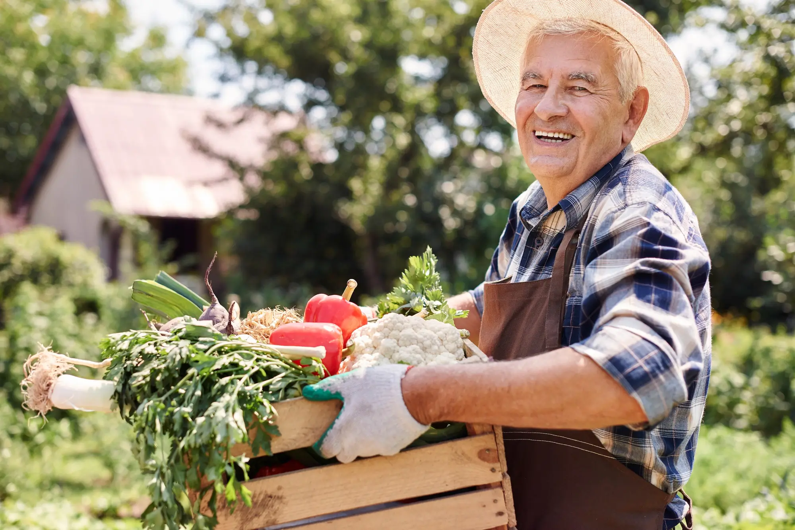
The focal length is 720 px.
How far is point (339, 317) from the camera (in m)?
2.281
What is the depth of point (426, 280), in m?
2.422
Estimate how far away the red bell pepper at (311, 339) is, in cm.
197.9
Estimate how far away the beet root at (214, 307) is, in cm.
214.6
